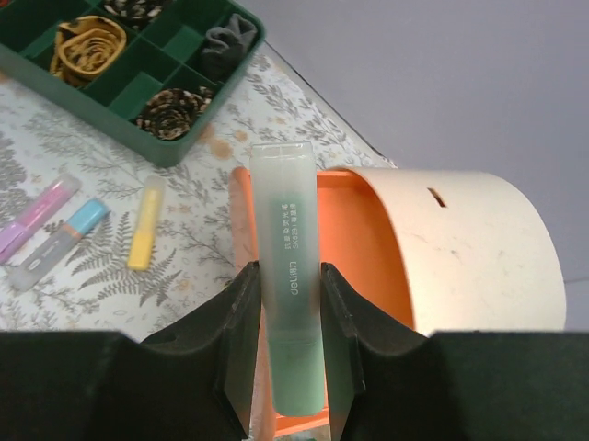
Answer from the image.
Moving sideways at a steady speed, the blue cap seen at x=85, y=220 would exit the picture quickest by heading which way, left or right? Left
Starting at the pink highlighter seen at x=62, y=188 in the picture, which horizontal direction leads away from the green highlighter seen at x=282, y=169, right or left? Left
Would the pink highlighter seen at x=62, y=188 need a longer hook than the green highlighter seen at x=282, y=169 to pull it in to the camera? Yes
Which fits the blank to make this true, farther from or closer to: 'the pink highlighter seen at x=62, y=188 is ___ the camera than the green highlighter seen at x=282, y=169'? Farther from
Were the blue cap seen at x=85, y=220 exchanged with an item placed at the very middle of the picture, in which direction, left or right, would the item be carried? Left
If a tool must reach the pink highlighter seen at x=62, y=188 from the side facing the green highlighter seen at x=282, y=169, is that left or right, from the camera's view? Right
